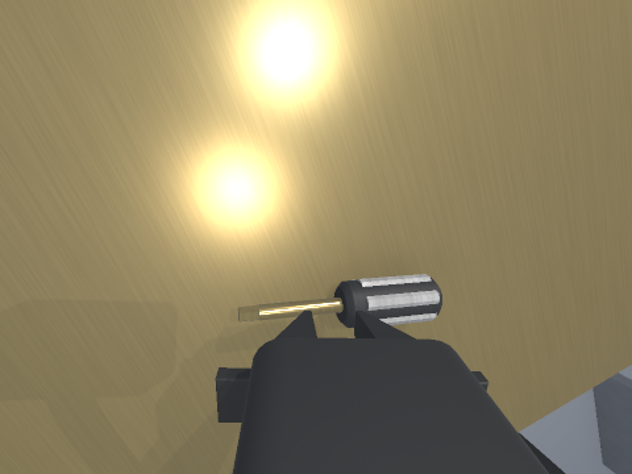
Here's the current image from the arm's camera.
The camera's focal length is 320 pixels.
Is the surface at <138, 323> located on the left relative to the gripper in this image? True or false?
true
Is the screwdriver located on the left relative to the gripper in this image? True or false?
false
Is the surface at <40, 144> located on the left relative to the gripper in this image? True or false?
true
